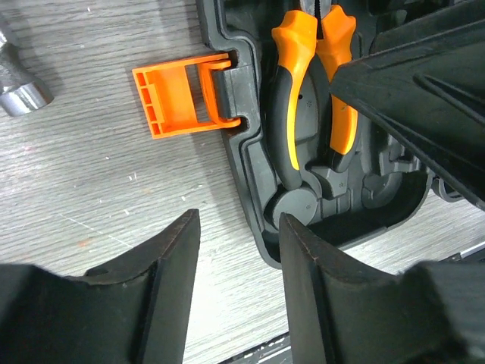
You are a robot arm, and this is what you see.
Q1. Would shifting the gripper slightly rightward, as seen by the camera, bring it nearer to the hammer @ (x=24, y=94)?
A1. no

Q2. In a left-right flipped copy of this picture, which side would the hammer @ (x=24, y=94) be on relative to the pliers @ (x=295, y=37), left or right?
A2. right

